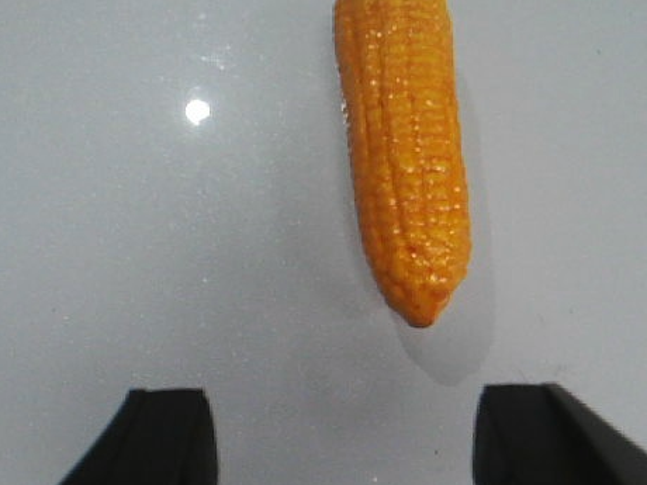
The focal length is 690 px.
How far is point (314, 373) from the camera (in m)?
0.25
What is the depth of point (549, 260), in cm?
26.1
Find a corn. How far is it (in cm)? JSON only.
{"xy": [393, 21], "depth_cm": 24.4}
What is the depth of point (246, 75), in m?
0.29
